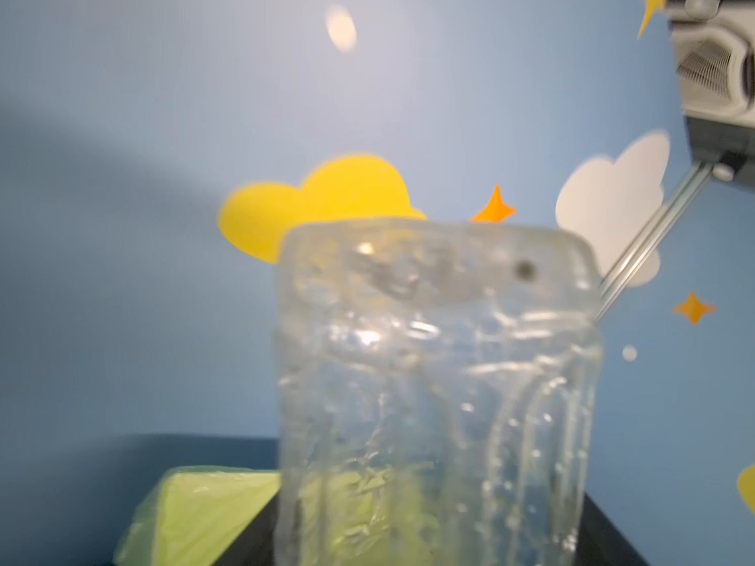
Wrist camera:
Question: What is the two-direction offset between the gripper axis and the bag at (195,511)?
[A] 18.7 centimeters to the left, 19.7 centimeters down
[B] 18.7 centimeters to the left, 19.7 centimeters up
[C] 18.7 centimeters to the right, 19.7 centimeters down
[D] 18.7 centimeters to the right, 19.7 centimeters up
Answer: [A]

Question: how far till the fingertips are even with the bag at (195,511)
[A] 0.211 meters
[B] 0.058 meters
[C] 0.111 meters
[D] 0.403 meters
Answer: [C]

